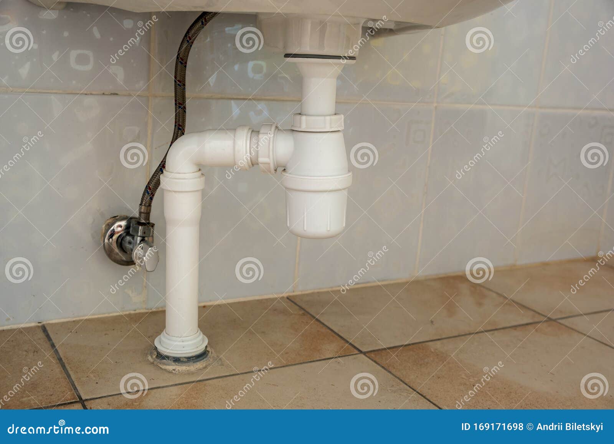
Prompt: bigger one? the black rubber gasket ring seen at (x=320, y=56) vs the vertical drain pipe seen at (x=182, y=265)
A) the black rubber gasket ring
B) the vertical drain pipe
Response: B)

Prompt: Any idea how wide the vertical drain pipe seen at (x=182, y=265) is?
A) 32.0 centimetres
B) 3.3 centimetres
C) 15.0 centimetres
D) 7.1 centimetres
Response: B)

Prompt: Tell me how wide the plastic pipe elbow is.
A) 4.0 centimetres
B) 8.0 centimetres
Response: A)

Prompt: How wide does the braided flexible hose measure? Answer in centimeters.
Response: 1.1 centimetres

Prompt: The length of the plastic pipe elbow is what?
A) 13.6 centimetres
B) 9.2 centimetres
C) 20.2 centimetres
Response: B)

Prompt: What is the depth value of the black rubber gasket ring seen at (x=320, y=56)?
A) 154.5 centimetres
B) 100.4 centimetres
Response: B)

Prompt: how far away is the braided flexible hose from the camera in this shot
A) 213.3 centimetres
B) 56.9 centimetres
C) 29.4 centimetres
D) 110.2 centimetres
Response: D)

